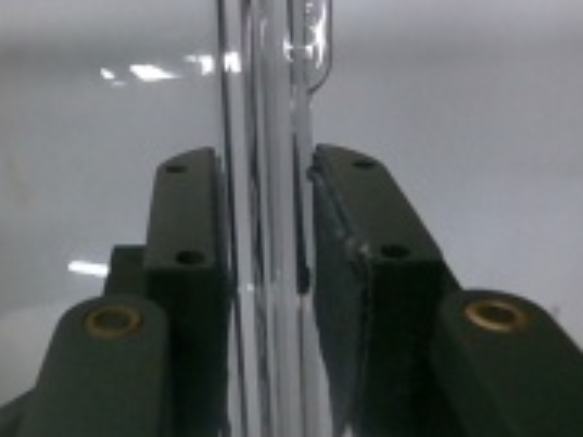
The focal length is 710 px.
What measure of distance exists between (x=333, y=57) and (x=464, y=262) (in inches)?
2.40

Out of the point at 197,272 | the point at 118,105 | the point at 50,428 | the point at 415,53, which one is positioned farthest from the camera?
the point at 118,105

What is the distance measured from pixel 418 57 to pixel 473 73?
0.014 metres

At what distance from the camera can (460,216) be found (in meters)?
0.161

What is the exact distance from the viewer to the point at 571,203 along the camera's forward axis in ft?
0.501

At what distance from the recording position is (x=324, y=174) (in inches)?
3.87

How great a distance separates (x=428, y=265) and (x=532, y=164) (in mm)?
88

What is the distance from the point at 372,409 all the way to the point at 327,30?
0.121 m

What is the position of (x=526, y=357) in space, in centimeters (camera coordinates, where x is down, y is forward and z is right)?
(1.3, 7.0, 2.1)

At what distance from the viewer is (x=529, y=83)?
0.160m

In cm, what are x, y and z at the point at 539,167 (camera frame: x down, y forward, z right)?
(-1.1, 15.6, 5.1)

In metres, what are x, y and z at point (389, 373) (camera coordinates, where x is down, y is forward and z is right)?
(0.017, 0.082, 0.010)

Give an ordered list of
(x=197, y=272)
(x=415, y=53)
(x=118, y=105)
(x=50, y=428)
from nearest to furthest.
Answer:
(x=50, y=428)
(x=197, y=272)
(x=415, y=53)
(x=118, y=105)

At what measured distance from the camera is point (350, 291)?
3.29 inches

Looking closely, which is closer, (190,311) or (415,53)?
(190,311)

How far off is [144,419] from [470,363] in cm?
3.0

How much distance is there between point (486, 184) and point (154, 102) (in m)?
0.096

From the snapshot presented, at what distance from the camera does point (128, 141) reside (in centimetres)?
20.5

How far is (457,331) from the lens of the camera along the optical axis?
73 mm

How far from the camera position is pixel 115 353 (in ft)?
0.215

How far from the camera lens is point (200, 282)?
77mm

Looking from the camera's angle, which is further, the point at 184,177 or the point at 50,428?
the point at 184,177

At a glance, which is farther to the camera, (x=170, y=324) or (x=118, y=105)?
(x=118, y=105)
